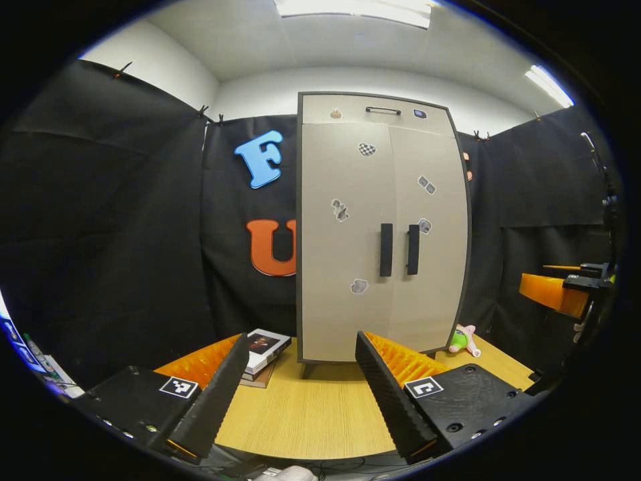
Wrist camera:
### Depth of the spot at pixel column 131, row 273 from the viewer? Report lengths in inches. Number only.
21.5

### Compare the depth of the spot at pixel column 386, row 197 and the spot at pixel column 258, row 111; which is closer to the camera?
spot at pixel column 386, row 197

### Camera-to-spot at pixel column 355, row 367 range? Report lengths in inches. Number only.
28.3

### Find the real distance, not the image one, between the spot at pixel column 307, row 267 and the spot at pixel column 355, row 367. Report lengths in inches. Number only.
22.5

### Can you see whether the spot at pixel column 222, row 254 or the spot at pixel column 307, row 267 is farther from the camera?
spot at pixel column 222, row 254

### The spot at pixel column 222, row 254 is how far from the spot at pixel column 260, row 157? Report lengths in inches. Number only.
22.9

### How far away from the viewer does the spot at pixel column 260, row 157 sit? Report lengths in inches. Number only.
38.8

